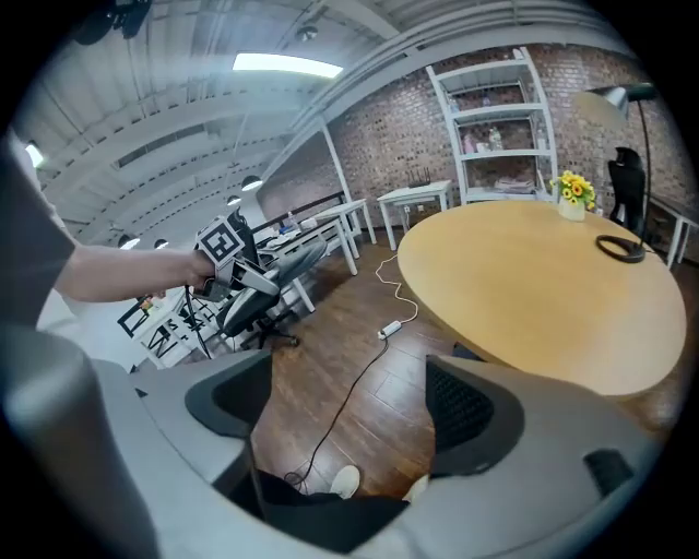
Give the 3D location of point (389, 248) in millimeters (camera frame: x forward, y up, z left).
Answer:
(2693, 428, -728)

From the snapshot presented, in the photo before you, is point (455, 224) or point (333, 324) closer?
point (455, 224)

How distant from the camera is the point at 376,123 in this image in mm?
2406

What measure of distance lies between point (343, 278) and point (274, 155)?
17.712 feet

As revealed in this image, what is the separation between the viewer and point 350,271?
247.6cm

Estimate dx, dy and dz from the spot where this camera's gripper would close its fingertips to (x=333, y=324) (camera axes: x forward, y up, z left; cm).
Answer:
(151.6, -46.9, 12.1)

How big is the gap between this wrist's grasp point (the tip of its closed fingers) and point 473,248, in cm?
53.7

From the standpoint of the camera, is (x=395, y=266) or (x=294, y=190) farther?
(x=294, y=190)

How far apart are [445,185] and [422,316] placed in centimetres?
163.3

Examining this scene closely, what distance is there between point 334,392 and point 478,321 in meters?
1.119

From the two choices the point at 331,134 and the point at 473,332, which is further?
the point at 331,134

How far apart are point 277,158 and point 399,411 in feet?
21.246

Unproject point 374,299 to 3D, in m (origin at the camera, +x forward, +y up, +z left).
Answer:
(1.739, -0.282, -0.301)

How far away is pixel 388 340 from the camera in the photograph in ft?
4.082

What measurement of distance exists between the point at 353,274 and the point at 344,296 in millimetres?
451

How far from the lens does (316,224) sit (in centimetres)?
191.5

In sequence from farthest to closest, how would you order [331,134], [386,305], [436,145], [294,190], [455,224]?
[294,190], [331,134], [436,145], [386,305], [455,224]

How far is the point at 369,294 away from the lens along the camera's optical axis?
185.1 cm

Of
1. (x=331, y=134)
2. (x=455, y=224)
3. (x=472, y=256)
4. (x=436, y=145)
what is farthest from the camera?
(x=331, y=134)

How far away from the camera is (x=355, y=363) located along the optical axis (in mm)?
1172

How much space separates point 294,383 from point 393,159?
362.4cm

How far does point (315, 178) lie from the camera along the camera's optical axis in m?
4.214

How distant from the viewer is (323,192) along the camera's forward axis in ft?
14.178

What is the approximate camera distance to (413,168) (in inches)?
98.91

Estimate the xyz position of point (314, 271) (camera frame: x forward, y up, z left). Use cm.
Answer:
(294.5, 4.3, 58.6)

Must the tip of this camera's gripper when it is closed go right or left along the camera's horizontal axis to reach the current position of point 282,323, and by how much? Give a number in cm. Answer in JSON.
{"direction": "left", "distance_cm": 78.8}

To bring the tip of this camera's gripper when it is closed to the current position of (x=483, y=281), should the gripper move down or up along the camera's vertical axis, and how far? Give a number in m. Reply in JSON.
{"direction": "up", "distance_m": 0.035}
